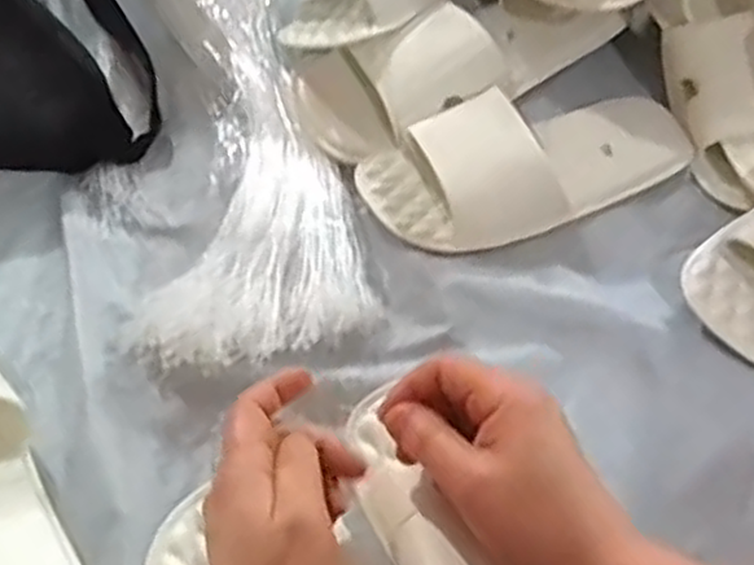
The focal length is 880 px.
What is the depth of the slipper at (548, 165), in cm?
58.6
